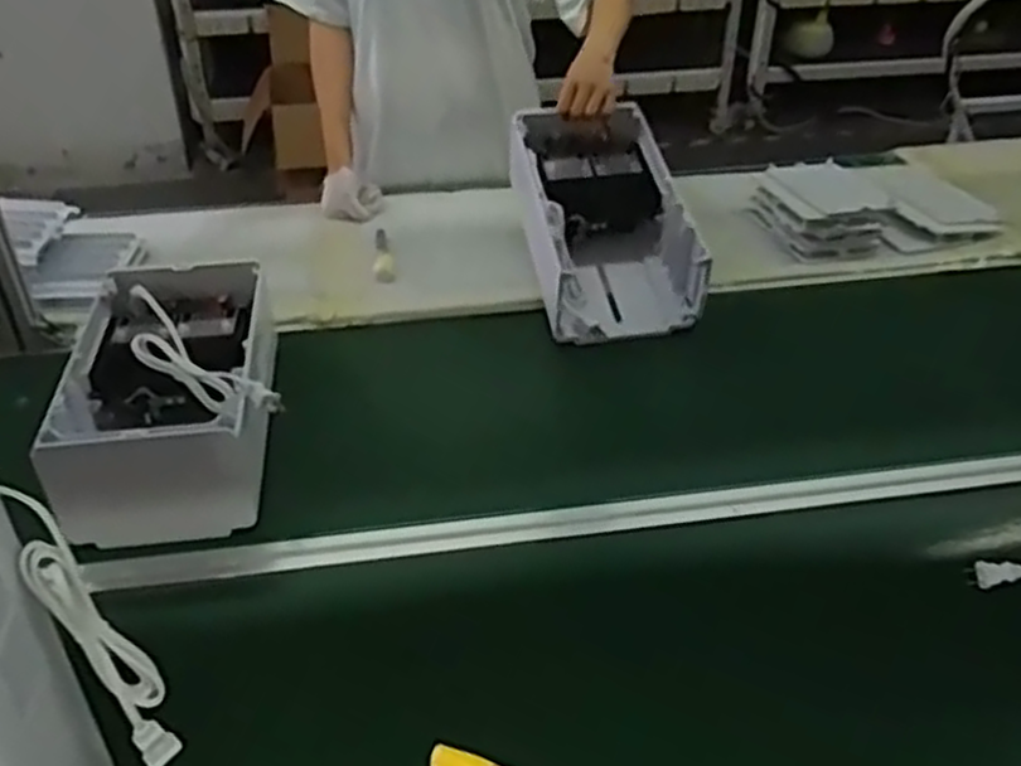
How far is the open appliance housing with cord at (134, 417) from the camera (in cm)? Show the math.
Edge pixels: (153, 267), (153, 545)
Actual size ≈ 31.7 cm
Apparent size = 545 - 267 = 278 px
Focal length ≈ 950 px
Distance from the camera = focal length · actual size / apparent size = 950 · 31.7 / 278 = 108.3 cm
